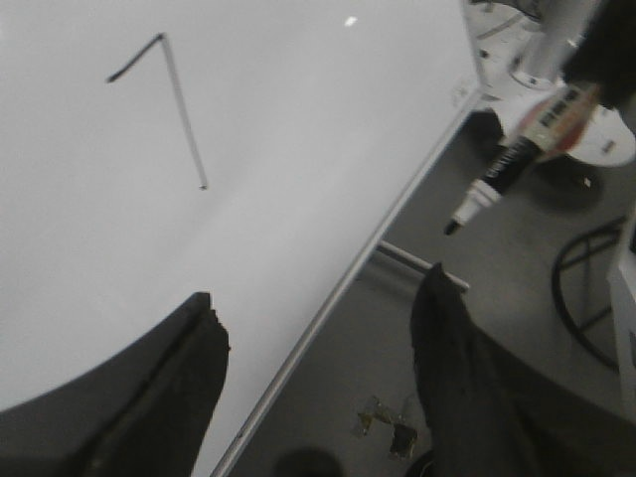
**Camera-to-pixel [438, 97] range? Use centimeters. Number only.**
67

**What's the range from the camera to pixel [82, 144]? Use centimeters. Number only.**
33

**How far back from pixel [3, 367] is pixel [327, 360] along the optical axis? Use centimeters. Number only.**
91

**Please tell me the depth of pixel [220, 150] as seen from the camera. Use centimeters. Number only.**
41

**Camera distance of pixel [280, 230]? Use centimeters. Number only.**
47

